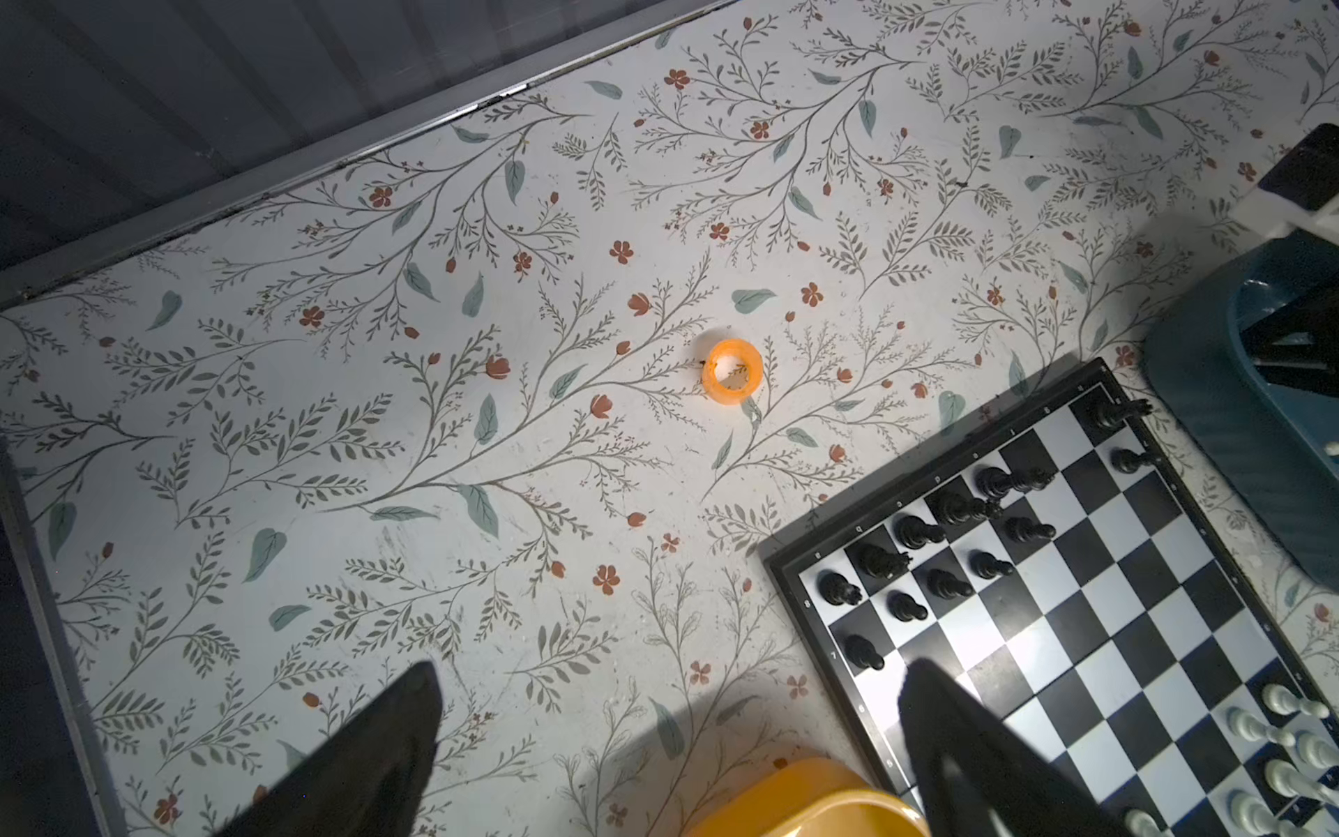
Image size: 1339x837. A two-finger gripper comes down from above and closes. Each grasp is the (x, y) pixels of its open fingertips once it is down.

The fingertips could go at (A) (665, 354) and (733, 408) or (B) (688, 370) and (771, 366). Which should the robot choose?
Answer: B

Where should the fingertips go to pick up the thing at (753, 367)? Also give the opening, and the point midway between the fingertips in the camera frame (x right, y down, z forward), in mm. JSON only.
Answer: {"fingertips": [[696, 349], [766, 402]], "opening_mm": 59, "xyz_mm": [42, -28, 325]}

